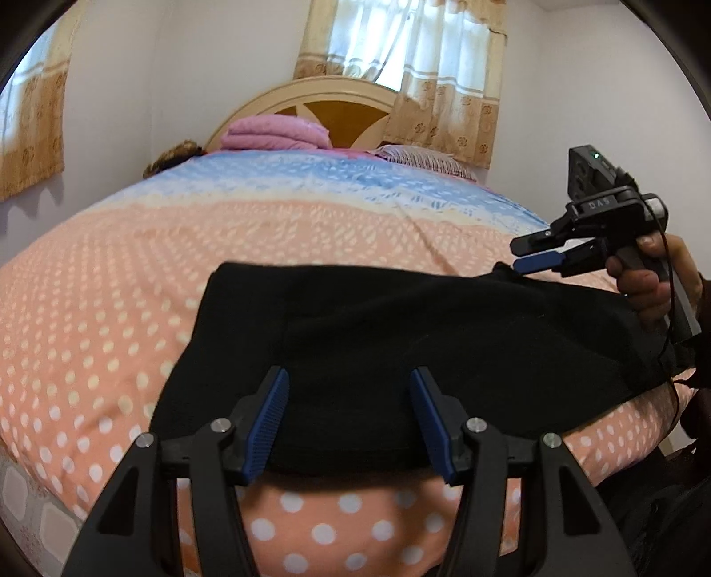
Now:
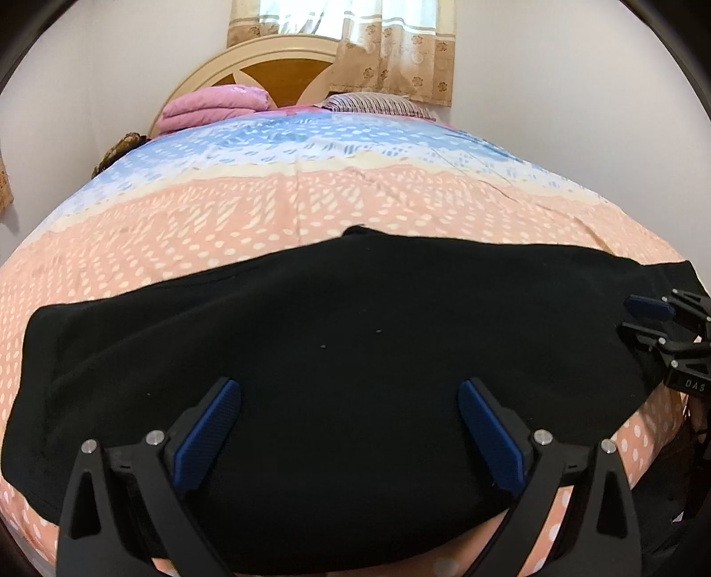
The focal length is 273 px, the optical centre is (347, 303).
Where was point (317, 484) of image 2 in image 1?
[536, 387]
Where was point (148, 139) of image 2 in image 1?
[205, 151]
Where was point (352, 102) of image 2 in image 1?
[405, 155]
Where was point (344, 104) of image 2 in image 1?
[398, 156]
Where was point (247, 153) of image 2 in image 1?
[348, 189]
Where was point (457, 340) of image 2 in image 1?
[563, 331]
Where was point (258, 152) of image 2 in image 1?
[358, 190]
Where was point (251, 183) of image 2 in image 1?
[375, 217]
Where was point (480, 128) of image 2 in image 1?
[512, 191]
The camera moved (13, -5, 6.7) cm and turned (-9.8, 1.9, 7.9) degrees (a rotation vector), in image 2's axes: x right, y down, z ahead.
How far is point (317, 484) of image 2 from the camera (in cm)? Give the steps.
In image 1: (536, 387)
Lens distortion: too large to triangulate
Depth ≈ 8.0 cm
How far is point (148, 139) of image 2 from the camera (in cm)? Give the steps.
In image 1: (205, 151)
Lens distortion: too large to triangulate
Depth ≈ 121.9 cm
